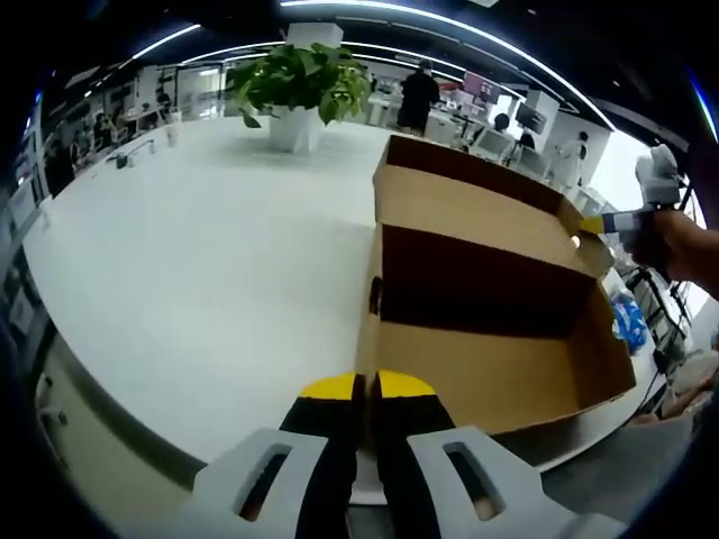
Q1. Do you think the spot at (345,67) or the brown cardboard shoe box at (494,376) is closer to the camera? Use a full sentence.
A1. Between the brown cardboard shoe box at (494,376) and the spot at (345,67), the nearer to the camera turns out to be the brown cardboard shoe box at (494,376).

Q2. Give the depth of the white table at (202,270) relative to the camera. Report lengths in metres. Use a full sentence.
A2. The depth of the white table at (202,270) is 0.229 metres.

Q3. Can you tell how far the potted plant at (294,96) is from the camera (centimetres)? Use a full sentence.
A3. The potted plant at (294,96) is at a depth of 39.6 centimetres.

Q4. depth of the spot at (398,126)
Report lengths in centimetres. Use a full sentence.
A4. The spot at (398,126) sits 258.7 centimetres from the camera.

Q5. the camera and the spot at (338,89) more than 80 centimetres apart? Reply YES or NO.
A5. NO.

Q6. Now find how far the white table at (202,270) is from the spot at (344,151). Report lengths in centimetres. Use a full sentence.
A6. In the real scene, the spot at (344,151) and the white table at (202,270) are separated by 51.6 centimetres, point to point.

